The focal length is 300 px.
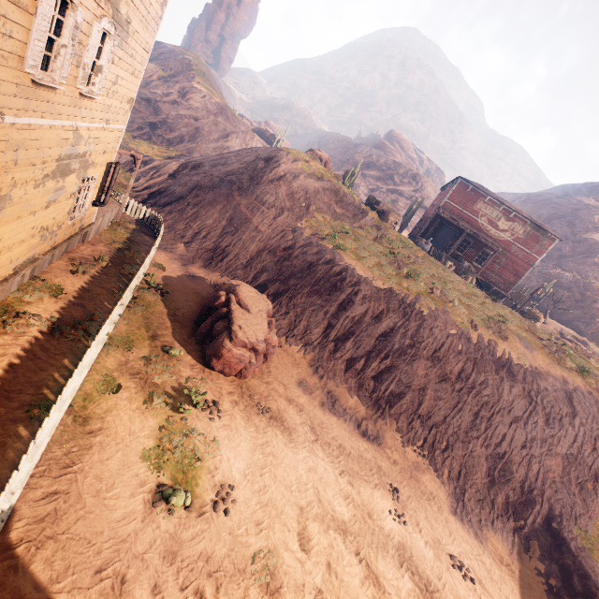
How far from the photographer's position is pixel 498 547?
10.7 m

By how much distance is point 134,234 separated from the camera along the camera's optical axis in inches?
619

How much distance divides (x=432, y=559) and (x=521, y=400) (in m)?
8.54

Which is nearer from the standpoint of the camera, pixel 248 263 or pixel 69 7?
pixel 69 7

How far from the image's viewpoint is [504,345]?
15438 mm

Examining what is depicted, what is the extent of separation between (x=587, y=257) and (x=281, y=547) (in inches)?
2394

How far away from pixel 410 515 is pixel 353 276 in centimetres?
1026

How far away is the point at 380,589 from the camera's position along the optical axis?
23.4ft

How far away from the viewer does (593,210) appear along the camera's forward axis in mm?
51938

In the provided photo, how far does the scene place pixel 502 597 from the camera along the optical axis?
892cm

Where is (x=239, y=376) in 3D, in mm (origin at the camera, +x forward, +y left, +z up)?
(10672, 2151, -2751)

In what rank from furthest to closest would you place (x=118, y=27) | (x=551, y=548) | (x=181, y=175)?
(x=181, y=175), (x=551, y=548), (x=118, y=27)

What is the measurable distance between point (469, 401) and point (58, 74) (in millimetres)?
17188

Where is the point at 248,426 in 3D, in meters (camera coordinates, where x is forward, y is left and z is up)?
(9.16, 1.56, -3.88)

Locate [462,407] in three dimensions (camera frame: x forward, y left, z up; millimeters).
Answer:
(13445, -7332, -4853)

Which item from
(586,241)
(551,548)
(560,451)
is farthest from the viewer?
(586,241)

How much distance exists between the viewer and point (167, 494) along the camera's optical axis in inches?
246

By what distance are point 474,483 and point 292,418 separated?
830 cm

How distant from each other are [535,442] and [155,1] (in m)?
21.4

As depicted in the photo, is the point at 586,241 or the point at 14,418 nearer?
the point at 14,418

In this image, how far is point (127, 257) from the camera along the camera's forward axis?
13.4 m

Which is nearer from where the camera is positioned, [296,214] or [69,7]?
[69,7]

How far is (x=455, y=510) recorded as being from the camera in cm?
1108
